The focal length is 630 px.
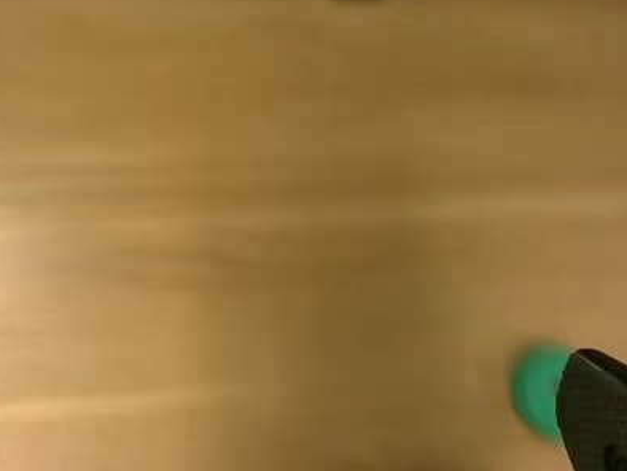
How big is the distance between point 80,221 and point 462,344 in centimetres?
26.1

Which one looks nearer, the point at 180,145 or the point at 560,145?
the point at 180,145

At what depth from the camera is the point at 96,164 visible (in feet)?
1.306

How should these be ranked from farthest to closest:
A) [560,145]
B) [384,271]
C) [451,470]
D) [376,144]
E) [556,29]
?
[556,29]
[560,145]
[376,144]
[384,271]
[451,470]

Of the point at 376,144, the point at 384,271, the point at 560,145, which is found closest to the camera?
the point at 384,271

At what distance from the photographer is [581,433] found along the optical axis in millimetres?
83

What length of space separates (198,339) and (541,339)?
9.19 inches

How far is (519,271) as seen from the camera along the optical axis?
45.9cm

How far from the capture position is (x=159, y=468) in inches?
13.99

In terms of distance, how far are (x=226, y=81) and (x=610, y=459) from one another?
0.402 m

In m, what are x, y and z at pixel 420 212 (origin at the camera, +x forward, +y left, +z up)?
(0.452, -0.075, 0.017)

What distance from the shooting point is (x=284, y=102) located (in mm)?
451

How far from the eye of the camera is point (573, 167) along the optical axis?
50.2 centimetres

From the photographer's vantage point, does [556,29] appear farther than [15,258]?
Yes

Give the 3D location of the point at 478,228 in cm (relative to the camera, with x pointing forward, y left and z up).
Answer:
(46.1, -11.7, 0.6)

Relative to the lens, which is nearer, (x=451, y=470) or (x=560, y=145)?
(x=451, y=470)

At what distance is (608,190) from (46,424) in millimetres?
433

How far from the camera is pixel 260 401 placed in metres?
0.382

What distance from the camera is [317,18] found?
0.483 metres

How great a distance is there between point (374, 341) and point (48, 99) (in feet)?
0.887

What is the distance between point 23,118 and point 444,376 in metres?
0.324

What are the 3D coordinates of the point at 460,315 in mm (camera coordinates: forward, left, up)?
(435, -98, -53)

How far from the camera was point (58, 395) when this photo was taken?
351 millimetres
